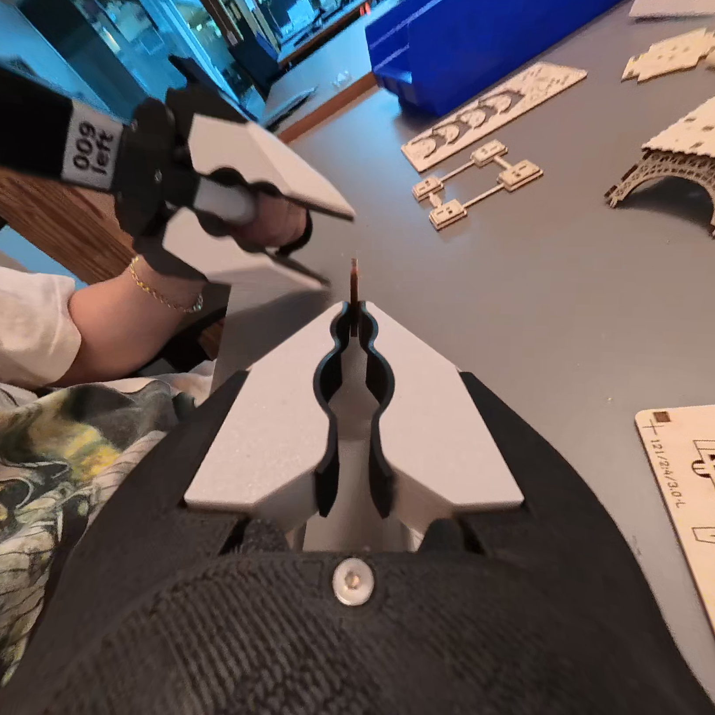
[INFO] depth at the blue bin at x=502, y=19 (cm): 35.0
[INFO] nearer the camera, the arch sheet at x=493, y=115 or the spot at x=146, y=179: spot at x=146, y=179
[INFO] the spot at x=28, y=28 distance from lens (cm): 331.1
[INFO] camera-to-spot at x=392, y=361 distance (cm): 9.8
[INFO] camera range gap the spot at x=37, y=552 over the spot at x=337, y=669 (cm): 15.1
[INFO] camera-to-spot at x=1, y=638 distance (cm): 18.5
